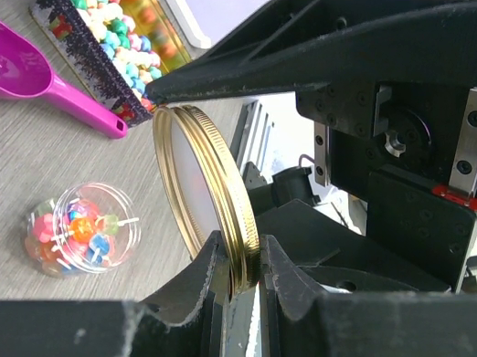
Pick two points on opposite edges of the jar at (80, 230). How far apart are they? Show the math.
Physical span: about 8.1 cm
Opposite edges: (62, 194), (102, 272)
Apparent span = sqrt((102 - 62)^2 + (272 - 194)^2) = 88 px
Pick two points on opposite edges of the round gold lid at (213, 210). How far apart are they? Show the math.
Physical span: about 7.0 cm
Opposite edges: (174, 107), (243, 290)
Apparent span = sqrt((243 - 174)^2 + (290 - 107)^2) = 196 px
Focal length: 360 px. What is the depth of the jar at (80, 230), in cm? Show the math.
Distance from the camera = focal length * physical span / apparent span = 360 * 8.1 / 88 = 33.1 cm
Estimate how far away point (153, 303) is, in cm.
7.4
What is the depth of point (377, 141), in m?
0.176
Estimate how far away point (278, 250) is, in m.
0.115
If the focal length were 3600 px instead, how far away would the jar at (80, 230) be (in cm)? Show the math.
Distance from the camera = focal length * physical span / apparent span = 3600 * 8.1 / 88 = 331.4 cm
